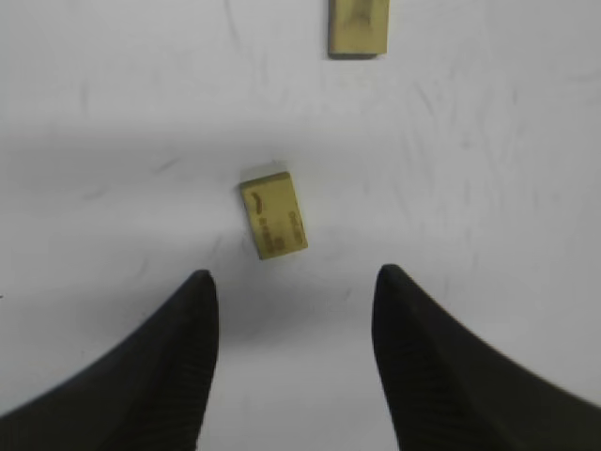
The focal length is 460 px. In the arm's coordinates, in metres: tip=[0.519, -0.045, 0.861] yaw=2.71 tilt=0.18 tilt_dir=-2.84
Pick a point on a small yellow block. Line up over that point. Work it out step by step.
Small yellow block: at (269, 197)
Spot straight below the gripper: (271, 218)
Offset right in the picture ≈ -0.001 m
Offset up in the picture ≈ 0.009 m
Picture right, in the arm's axes = (cos(yaw), sin(yaw)) = (cos(2.71), sin(2.71)) = (-0.908, 0.418)
Picture up, in the arm's axes = (-sin(yaw), cos(yaw)) = (-0.418, -0.908)
Move = offset right · picture right + offset up · picture up = -0.001 · (-0.908, 0.418) + 0.009 · (-0.418, -0.908) = (-0.003, -0.009) m
Target = tip + move = (0.519, -0.045) + (-0.003, -0.009) = (0.516, -0.054) m
Distance to move = √((-0.003)² + (-0.009)²) = 0.009 m
Lined up before the move (within 0.02 m)? 0.009 < 0.02, so yes
